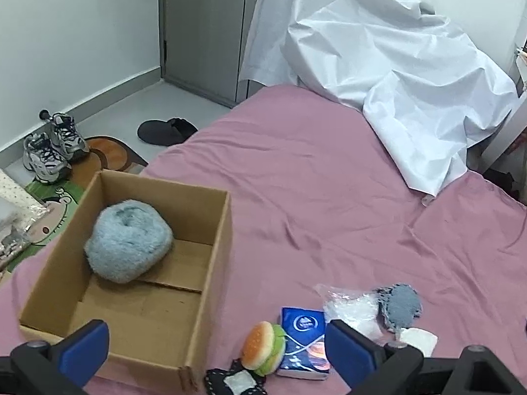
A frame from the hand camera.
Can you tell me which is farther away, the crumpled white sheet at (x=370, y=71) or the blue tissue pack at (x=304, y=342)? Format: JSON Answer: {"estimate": "crumpled white sheet"}
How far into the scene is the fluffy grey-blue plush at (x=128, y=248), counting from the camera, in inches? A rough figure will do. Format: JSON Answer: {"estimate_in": 14}
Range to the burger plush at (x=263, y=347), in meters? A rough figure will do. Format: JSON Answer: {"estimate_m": 0.32}
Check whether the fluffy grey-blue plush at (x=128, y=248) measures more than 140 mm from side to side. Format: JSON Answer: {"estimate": false}
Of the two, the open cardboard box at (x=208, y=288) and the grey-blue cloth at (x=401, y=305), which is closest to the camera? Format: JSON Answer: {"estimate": "open cardboard box"}
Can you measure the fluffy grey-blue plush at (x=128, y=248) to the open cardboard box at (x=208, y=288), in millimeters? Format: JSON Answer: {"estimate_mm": 102}
